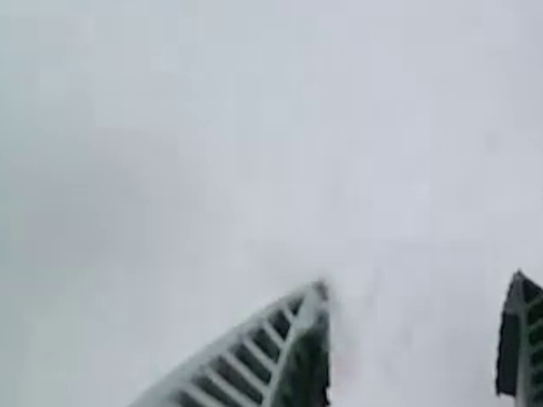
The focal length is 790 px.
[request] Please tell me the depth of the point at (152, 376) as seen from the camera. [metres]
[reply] about 0.297 m
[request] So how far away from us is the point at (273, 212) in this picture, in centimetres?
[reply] about 30.6 cm
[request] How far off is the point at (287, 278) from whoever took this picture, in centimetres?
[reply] about 29.8 cm
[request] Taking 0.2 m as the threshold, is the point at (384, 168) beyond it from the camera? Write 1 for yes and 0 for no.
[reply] 1
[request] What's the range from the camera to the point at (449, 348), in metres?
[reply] about 0.284 m
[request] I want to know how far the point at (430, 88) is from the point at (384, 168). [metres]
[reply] about 0.038 m
